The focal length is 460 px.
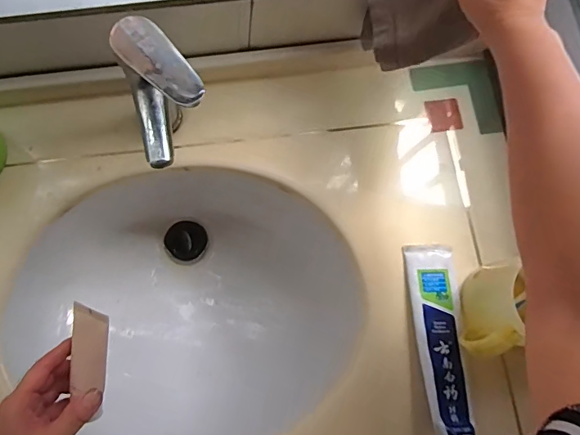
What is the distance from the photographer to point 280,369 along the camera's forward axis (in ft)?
2.13

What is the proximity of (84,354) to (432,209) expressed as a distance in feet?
1.32

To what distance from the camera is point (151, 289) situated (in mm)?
639

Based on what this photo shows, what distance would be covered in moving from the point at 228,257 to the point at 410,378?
30.0 centimetres

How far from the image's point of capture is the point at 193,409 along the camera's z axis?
0.62m

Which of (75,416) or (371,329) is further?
(371,329)

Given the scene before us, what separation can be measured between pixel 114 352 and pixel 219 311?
0.16 m

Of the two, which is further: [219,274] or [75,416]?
[219,274]

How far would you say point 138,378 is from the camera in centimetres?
61.4

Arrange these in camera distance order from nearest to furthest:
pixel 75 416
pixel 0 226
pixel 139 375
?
pixel 75 416 → pixel 0 226 → pixel 139 375

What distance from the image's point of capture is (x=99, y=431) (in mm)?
577

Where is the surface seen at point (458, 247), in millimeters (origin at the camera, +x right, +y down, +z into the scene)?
(184, 34, 548)

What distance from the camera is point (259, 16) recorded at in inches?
19.58

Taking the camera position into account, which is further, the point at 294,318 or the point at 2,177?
the point at 294,318

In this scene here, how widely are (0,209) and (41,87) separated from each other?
15.2 centimetres

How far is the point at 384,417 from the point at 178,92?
389 millimetres

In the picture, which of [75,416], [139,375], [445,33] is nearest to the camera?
[75,416]

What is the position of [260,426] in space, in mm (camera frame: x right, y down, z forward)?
(-43, 283, 622)

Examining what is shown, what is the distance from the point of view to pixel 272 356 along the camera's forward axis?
0.65 meters

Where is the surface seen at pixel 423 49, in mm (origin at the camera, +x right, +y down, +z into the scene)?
(119, -155, 444)

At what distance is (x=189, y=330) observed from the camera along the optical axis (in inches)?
25.63

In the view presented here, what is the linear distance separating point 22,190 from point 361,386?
447mm

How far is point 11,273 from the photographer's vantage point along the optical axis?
1.588ft
